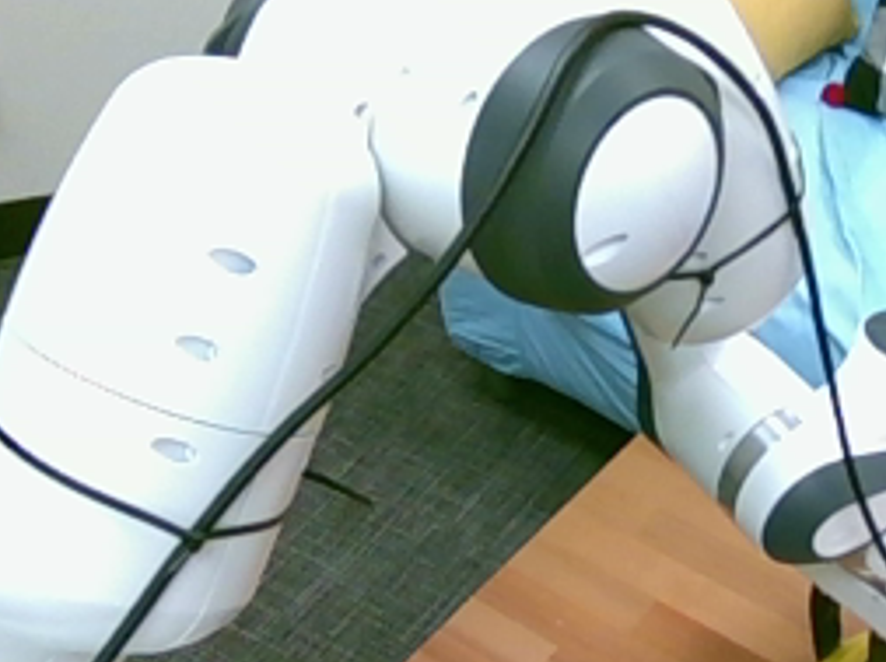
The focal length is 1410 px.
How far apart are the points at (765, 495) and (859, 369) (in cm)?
9.7
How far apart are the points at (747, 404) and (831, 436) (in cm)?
5.9
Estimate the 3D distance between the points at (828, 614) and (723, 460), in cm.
26.5
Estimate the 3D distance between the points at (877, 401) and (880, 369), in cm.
2.0
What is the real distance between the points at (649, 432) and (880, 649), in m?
0.272
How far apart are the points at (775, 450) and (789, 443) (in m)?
0.009
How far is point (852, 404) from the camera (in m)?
0.857
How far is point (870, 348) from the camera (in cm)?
86.6
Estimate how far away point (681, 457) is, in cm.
90.6
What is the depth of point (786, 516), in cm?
84.7
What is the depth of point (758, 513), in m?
0.863
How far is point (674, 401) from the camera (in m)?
0.890
